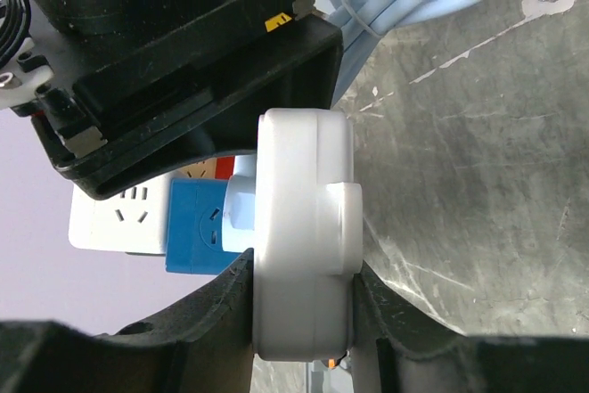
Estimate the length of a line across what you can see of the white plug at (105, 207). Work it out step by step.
Physical span: about 5.3 cm
Opposite edges: (71, 205), (166, 213)
Span in the image = sqrt((166 - 71)^2 + (213 - 205)^2) = 95 px
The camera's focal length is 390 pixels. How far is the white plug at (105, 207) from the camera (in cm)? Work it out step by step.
Depth = focal length * physical span / span in the image = 390 * 5.3 / 95 = 21.8 cm
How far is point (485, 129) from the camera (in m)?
0.222
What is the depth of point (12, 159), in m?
0.533
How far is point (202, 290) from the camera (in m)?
0.103
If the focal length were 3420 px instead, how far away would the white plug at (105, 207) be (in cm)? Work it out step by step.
Depth = focal length * physical span / span in the image = 3420 * 5.3 / 95 = 190.8 cm
